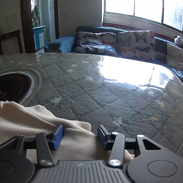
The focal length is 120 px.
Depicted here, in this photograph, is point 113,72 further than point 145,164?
Yes

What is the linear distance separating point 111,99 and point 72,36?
5.524 feet

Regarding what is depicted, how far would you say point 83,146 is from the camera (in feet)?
0.389

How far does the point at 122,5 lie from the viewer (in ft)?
6.551

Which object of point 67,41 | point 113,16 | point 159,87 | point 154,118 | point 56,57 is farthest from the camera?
point 113,16

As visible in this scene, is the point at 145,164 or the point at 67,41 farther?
the point at 67,41

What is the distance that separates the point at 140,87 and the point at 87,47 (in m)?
1.389

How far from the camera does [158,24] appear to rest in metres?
1.946

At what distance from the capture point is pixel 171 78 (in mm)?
367

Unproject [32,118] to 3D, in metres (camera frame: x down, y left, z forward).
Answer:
(0.036, 0.079, 0.140)

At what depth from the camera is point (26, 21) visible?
184.8cm

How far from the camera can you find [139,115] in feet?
0.683

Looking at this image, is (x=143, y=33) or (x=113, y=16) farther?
(x=113, y=16)

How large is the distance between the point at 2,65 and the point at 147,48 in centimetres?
180.9

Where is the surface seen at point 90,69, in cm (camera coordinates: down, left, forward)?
(-6.8, 0.2, 36.1)

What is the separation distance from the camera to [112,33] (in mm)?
1639

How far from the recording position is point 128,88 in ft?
0.929

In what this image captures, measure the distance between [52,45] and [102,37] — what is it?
0.783m

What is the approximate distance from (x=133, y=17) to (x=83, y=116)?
2.609 metres

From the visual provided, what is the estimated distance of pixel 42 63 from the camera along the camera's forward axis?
0.397 metres

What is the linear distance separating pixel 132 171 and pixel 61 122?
11.5 cm

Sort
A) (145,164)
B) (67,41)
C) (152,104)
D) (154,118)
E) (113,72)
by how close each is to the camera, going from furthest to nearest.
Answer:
(67,41), (113,72), (152,104), (154,118), (145,164)

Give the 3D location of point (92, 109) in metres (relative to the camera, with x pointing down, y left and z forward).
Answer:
(0.033, -0.002, 0.215)
